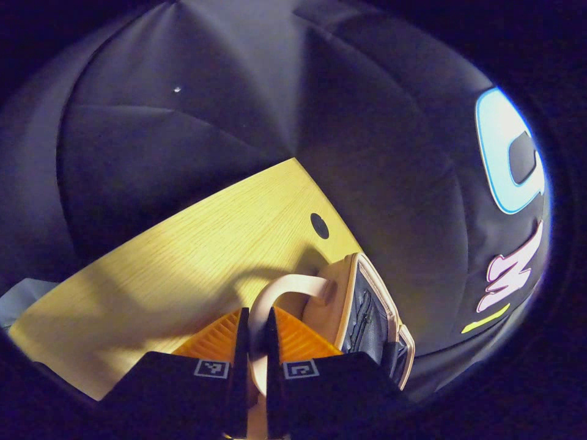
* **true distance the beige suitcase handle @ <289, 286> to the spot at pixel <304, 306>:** 8.5 cm
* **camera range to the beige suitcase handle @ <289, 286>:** 14.8 cm
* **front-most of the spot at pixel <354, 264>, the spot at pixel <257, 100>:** The spot at pixel <354, 264>
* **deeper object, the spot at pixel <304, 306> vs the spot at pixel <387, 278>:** The spot at pixel <387, 278>
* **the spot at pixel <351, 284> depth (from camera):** 17.7 cm
